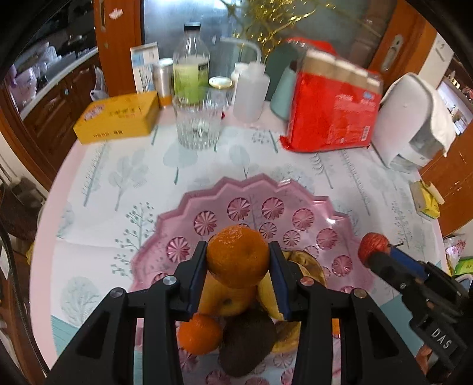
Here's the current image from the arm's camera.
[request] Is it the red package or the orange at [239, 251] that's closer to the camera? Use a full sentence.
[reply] Of the orange at [239, 251] and the red package, the one nearer the lens is the orange.
